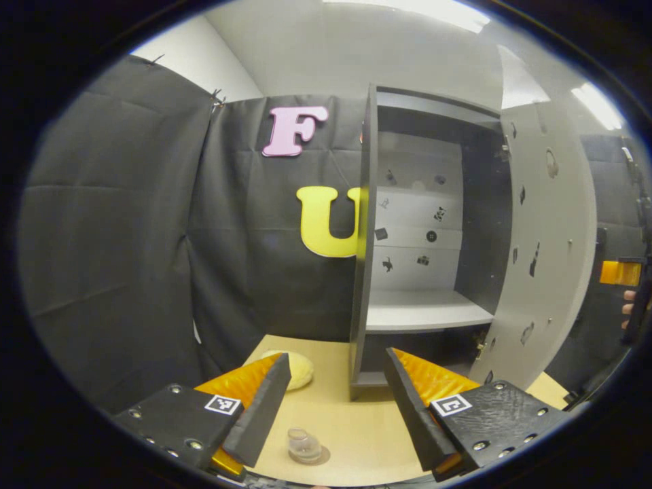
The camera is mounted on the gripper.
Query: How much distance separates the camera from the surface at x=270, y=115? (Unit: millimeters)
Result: ~958mm.
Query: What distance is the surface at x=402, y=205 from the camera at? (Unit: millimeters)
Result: ~741mm.
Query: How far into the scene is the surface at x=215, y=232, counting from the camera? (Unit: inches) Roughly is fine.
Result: ~38in.
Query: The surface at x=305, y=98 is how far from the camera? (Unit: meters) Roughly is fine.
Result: ~0.96m.
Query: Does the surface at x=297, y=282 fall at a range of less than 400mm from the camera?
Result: No.
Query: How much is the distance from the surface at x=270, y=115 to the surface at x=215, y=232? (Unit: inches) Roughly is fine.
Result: ~30in.
